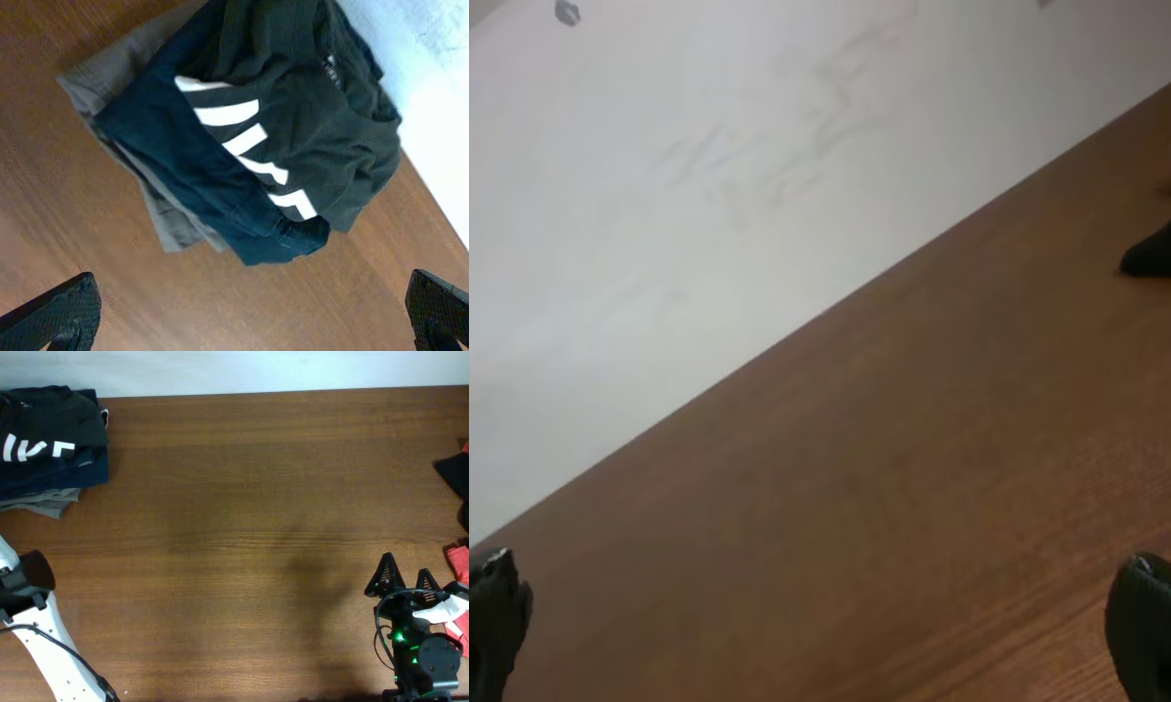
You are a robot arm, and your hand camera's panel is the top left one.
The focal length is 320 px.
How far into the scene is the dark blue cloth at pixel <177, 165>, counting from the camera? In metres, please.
I'd say 0.292 m.
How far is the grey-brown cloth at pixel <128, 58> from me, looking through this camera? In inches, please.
I'd say 12.4 in.
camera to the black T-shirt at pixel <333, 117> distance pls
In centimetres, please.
Approximately 27.1 cm.
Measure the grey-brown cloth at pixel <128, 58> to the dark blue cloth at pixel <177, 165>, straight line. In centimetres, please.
I get 12.0 cm.
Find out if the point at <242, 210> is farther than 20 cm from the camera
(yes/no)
Yes
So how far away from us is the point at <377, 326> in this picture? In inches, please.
About 17.1 in.
